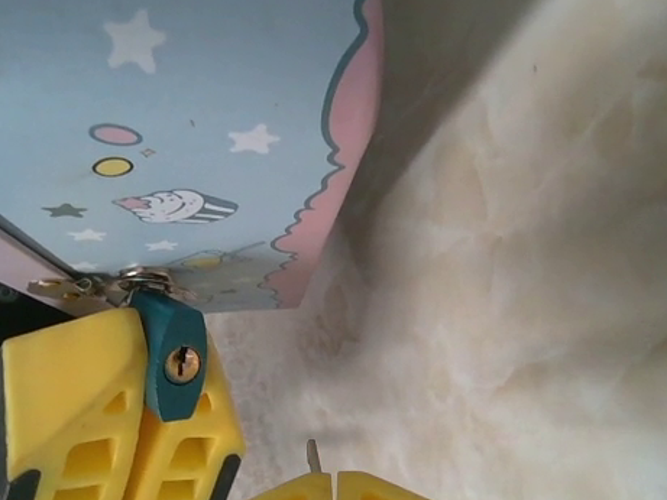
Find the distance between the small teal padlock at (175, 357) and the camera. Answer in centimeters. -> ~12.3 cm
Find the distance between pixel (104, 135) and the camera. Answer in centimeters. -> ~7.9 cm
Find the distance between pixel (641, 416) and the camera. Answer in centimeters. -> ~10.1 cm
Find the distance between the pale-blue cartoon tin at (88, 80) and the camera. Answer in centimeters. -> ~7.1 cm
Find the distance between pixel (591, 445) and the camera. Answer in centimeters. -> ~11.3 cm
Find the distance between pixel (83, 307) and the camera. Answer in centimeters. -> ~15.4 cm
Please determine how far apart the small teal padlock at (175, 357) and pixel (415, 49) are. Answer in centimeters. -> ~10.1 cm
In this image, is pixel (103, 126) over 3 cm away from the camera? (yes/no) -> Yes
